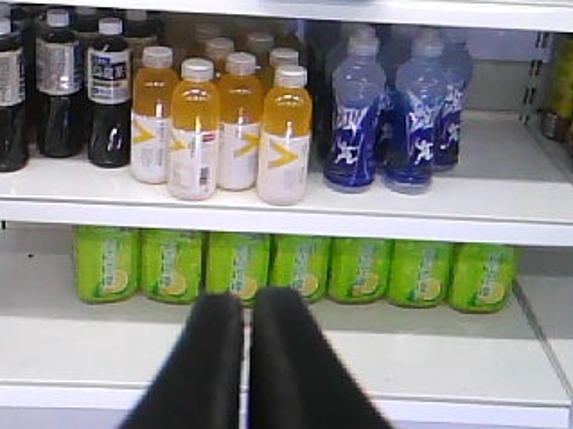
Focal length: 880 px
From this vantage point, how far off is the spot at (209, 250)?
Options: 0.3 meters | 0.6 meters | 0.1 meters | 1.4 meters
1.4 meters
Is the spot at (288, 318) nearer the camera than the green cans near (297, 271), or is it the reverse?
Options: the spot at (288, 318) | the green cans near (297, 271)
the spot at (288, 318)
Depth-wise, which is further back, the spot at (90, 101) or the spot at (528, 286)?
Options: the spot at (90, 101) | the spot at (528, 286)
the spot at (528, 286)
